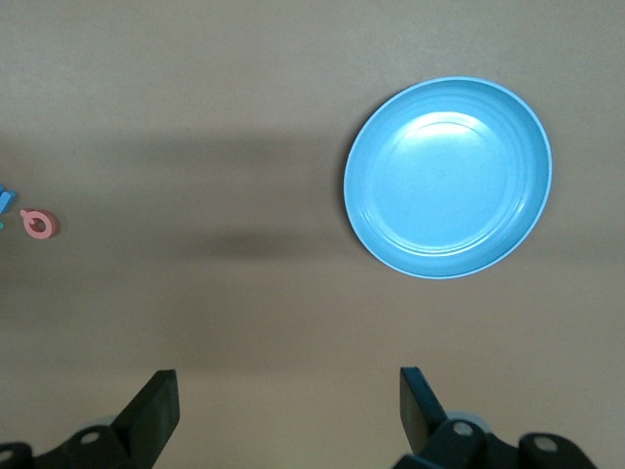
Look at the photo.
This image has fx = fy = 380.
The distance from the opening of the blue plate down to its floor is 2.1 cm.
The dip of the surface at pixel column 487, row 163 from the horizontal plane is 3 deg.
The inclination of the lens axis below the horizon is 71 deg.
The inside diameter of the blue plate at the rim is 18.9 cm.
